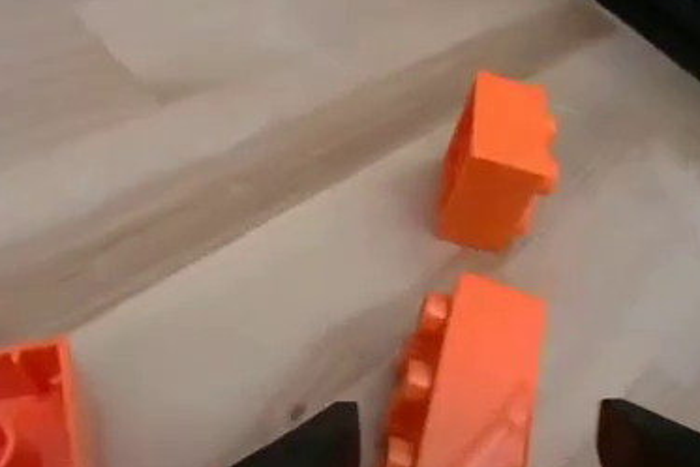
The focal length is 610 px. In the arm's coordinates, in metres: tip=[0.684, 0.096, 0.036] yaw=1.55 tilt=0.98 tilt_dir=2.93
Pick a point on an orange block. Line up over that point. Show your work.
Orange block: at (456, 447)
Going straight down, the gripper lands at: (477, 426)
Gap right in the picture ≈ -0.004 m
Gap up in the picture ≈ -0.004 m
Picture right, in the arm's axes = (cos(yaw), sin(yaw)) = (cos(1.55), sin(1.55)) = (0.021, 1.000)
Picture up, in the arm's axes = (-sin(yaw), cos(yaw)) = (-1.000, 0.021)
Move = gap right * picture right + gap up * picture up = -0.004 * (0.021, 1.000) + (-0.004) * (-1.000, 0.021) = (0.004, -0.004) m
New position = tip + move = (0.684, 0.096) + (0.004, -0.004) = (0.688, 0.092) m
Distance to move = sqrt(0.004^2 + (-0.004)^2) = 0.006 m
Lined up already (within 0.02 m)? 0.006 < 0.02, so yes
